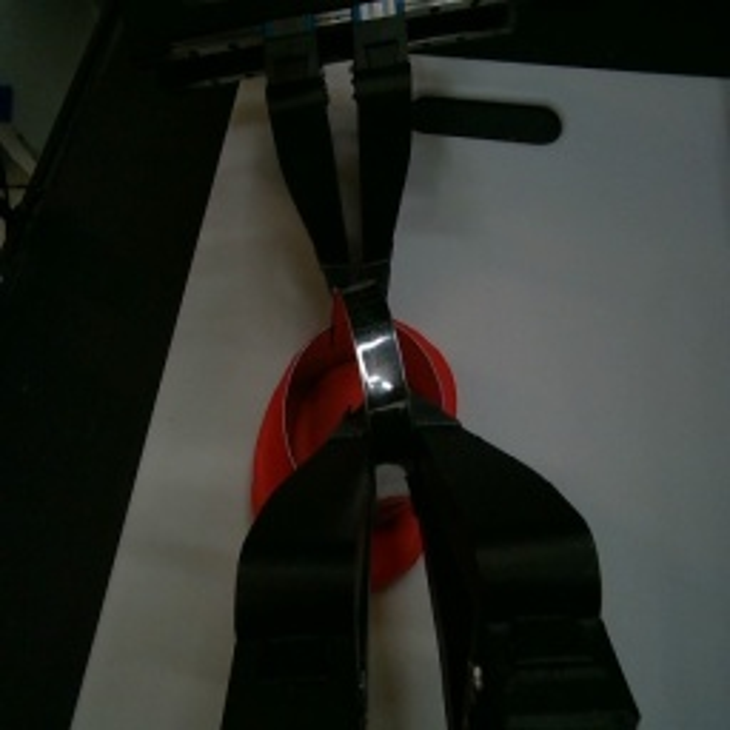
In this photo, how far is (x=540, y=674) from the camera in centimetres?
6.5

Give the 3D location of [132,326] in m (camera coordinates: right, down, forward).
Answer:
(-0.109, -0.014, 0.210)

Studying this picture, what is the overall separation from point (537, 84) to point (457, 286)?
4.26 inches

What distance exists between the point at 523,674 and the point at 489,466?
1.34 inches

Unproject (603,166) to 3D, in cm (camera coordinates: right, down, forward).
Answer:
(12.1, -7.5, 22.2)

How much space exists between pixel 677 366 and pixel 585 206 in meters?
0.069

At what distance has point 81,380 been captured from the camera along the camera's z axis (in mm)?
203

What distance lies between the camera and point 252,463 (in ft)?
0.608

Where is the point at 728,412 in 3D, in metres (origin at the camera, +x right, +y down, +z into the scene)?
(0.150, 0.014, 0.181)

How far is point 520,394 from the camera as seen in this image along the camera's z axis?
18.8 cm

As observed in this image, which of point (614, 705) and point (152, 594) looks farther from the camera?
point (152, 594)

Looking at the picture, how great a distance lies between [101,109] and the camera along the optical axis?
0.257 meters

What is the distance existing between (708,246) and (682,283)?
0.021 m

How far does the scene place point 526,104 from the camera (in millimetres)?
238

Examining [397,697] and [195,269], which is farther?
[195,269]

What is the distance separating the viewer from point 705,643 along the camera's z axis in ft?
0.513

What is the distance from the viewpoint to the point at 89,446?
0.634 feet

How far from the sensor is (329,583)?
2.77 inches

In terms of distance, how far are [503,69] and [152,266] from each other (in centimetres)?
20.4

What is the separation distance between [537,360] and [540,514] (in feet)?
0.413

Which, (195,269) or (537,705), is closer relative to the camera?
(537,705)

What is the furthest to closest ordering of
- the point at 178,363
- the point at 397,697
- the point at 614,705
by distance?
the point at 178,363, the point at 397,697, the point at 614,705

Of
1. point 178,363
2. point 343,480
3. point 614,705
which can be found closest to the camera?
point 614,705
